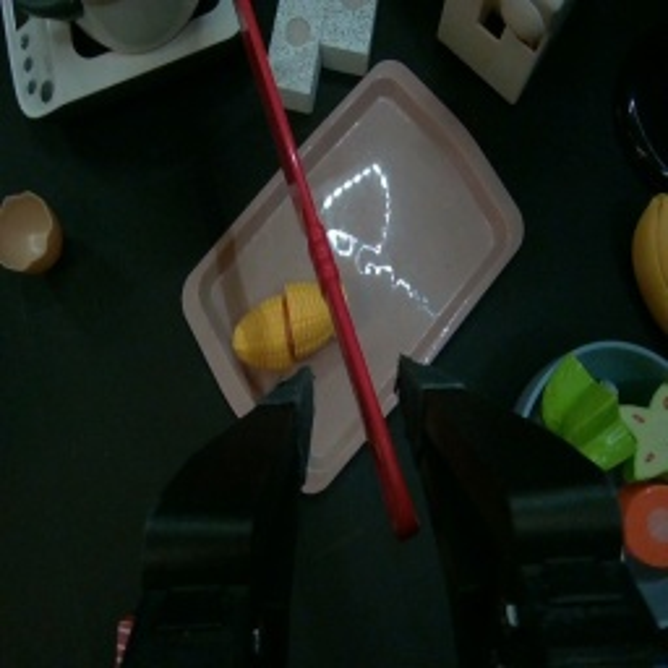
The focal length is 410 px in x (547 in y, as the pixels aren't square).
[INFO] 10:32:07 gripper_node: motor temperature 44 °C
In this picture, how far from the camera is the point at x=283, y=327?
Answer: 10.9 inches
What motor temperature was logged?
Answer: The logged motor temperature was 44 °C.
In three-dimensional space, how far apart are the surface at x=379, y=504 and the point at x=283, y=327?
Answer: 4.6 inches
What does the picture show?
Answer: A dim view from above shows a gripper over a dark surface, with a red stick crossing a pinkish tray that holds toy corn, and other toy kitchen items around it.
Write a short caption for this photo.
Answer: A robot gripper above a pink tray and scattered toy food.
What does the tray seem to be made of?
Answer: Smooth, shiny plastic
